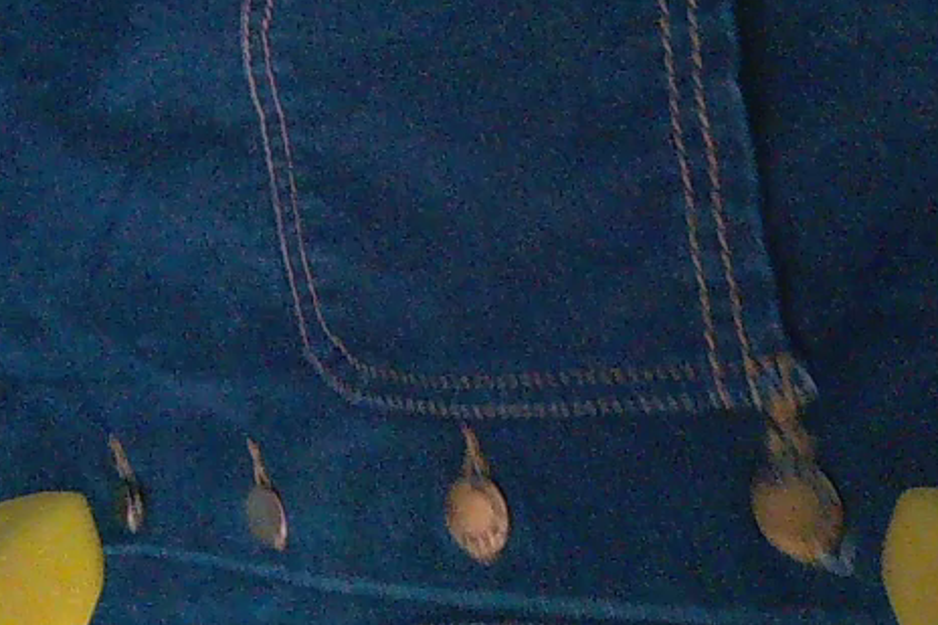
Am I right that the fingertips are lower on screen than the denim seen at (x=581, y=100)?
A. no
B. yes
B. yes
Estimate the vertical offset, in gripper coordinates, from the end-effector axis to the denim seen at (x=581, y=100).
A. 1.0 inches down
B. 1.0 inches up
B. 1.0 inches up
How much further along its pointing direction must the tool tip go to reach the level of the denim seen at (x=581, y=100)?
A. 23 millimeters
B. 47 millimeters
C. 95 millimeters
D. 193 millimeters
C. 95 millimeters
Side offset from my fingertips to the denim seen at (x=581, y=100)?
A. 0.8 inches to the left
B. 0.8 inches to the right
B. 0.8 inches to the right
